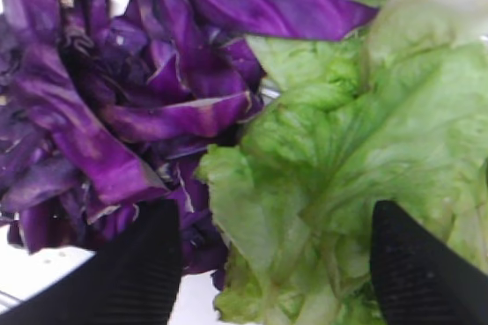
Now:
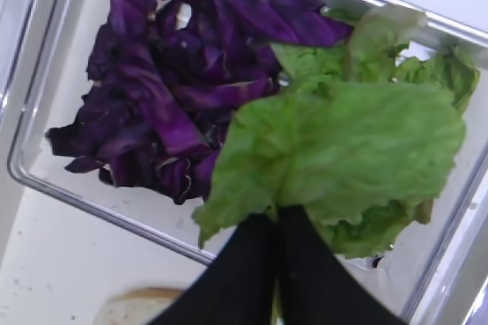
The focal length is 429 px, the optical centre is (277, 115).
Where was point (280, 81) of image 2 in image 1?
[265, 90]
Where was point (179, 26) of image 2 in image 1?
[113, 13]
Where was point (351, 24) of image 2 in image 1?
[371, 4]
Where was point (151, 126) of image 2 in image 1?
[75, 164]
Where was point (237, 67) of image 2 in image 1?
[197, 75]
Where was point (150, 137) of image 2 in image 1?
[77, 178]
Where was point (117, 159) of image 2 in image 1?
[30, 213]
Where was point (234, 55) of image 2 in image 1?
[192, 57]
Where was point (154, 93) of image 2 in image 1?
[72, 119]
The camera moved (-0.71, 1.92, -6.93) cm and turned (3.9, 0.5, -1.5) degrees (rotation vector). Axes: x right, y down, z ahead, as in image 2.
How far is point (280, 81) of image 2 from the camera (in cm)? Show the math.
Same point in image 1: (265, 90)
Lens distortion: small
With the camera's turn undone = (265, 90) rotated by (-3.9, -0.5, 1.5) degrees = (262, 119)
Parallax in y = 119 - 81 = 38 px
Pixels from centre = 119 - 115 = 4 px
Depth = (focal length · move down - pixels from centre · move ahead) / parallax = (429 · 1.92 - 4 · (-6.93)) / 38 = (823.68 - (-27.72)) / 38 = 851.4 / 38 = 22.4 cm
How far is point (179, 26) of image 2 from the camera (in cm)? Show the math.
Same point in image 1: (113, 13)
Lens distortion: small
With the camera's turn undone = (113, 13) rotated by (-3.9, -0.5, 1.5) degrees = (113, 39)
Parallax in x = 113 - 179 = -66 px
Pixels from centre = 113 - 277 = -164 px
Depth = (focal length · move right - pixels from centre · move ahead) / parallax = (429 · (-0.71) - (-164) · (-6.93)) / (-66) = (-304.59 - 1136.52) / (-66) = -1441.11 / (-66) = 21.8 cm
